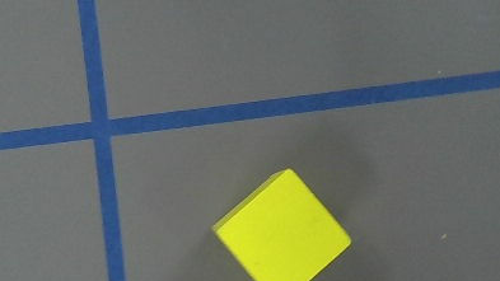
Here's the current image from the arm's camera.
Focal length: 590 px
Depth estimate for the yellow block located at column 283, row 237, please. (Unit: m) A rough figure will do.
Around 0.29 metres
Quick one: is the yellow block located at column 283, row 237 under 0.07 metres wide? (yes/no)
Yes
